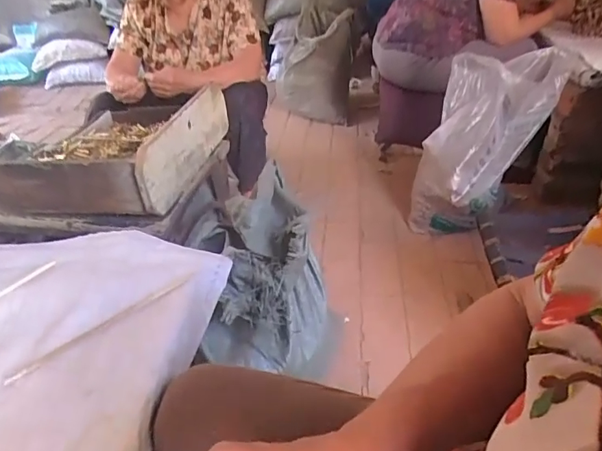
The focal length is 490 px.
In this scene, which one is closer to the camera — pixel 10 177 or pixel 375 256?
pixel 10 177

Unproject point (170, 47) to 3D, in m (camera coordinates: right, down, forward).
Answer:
(-0.390, -0.531, 1.440)

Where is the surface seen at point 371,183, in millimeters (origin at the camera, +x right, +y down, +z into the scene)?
(247, -149, 1737)

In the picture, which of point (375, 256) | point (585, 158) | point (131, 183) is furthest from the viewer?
point (585, 158)

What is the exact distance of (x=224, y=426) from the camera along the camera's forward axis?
430mm

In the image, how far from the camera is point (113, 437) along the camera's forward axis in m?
0.402

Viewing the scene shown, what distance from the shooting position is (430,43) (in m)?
1.842

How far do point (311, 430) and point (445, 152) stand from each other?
1.304 metres

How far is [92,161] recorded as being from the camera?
89.5 centimetres

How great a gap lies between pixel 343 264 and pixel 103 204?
0.858 m

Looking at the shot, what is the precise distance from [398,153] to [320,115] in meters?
1.033

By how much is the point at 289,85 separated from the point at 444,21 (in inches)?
29.53

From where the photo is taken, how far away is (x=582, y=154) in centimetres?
166.2

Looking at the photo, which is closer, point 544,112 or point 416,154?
point 544,112

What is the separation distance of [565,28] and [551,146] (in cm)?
49.8

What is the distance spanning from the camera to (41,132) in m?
2.413

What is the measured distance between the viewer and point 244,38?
1.400 meters

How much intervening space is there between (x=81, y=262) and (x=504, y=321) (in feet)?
1.640

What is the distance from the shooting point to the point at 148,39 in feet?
4.677

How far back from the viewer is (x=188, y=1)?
4.710 ft

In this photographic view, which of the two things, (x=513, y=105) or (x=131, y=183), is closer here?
(x=131, y=183)

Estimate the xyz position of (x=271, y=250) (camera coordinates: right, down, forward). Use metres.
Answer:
(-0.053, 0.044, 0.855)

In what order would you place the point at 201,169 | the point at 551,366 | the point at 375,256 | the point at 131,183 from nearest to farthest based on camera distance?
the point at 551,366 → the point at 131,183 → the point at 201,169 → the point at 375,256
